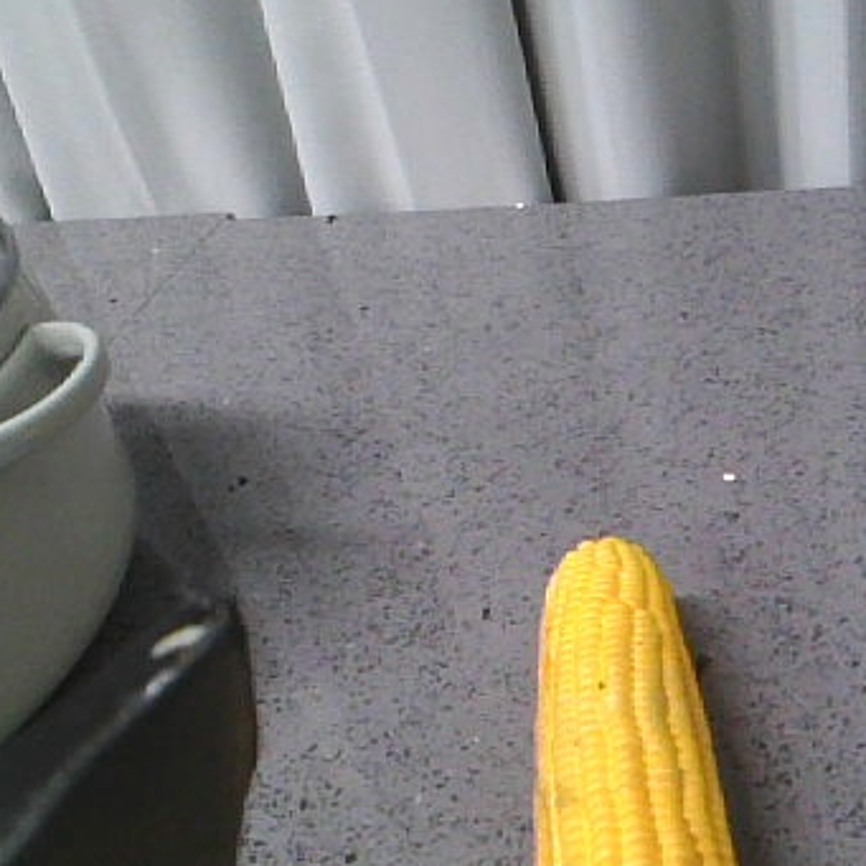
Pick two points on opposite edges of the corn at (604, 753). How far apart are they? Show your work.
True size ≈ 4.7 cm
Edge pixels: (538, 755), (715, 752)
Apparent size = sqrt((715 - 538)^2 + (755 - 752)^2) = 177 px
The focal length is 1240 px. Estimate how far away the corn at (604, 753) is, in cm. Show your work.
Distance from the camera = focal length * true size / apparent size = 1240 * 4.7 / 177 = 32.9 cm
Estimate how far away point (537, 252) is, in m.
0.664
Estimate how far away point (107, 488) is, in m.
0.440
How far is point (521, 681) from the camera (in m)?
0.406
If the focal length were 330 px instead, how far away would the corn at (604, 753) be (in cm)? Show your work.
Distance from the camera = focal length * true size / apparent size = 330 * 4.7 / 177 = 8.8 cm
